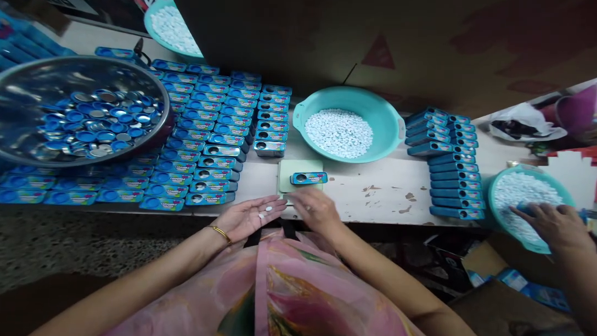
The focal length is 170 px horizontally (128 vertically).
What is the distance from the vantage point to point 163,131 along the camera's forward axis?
0.417 m

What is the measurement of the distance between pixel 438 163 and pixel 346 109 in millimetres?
409

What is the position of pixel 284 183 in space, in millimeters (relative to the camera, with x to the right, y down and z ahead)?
(-39, 58, 499)

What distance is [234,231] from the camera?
31.6 centimetres

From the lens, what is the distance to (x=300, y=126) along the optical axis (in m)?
0.454

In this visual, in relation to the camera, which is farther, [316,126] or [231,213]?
[316,126]

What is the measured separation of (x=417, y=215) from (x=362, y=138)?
0.390m

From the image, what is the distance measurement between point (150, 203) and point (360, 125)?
0.650 meters

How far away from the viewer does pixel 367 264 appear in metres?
0.282

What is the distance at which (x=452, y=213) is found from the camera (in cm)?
51.4

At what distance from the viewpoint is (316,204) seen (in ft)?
0.978

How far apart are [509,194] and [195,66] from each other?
1056 millimetres

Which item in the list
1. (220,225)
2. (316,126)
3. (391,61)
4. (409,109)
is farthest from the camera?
(409,109)

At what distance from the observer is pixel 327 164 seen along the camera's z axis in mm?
555

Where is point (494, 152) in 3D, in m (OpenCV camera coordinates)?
(0.841, -0.090, 0.699)

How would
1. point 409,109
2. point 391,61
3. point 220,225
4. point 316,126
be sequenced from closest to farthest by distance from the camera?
point 220,225
point 391,61
point 316,126
point 409,109

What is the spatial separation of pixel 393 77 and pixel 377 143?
0.253 meters

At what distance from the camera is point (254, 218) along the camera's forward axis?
35.5cm

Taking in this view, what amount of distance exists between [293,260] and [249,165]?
0.399 m

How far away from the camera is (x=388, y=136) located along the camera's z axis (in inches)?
20.50

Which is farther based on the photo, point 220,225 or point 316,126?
point 316,126

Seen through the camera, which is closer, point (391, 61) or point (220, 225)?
point (220, 225)

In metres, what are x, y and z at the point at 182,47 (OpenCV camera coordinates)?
(-0.318, -0.441, 0.457)
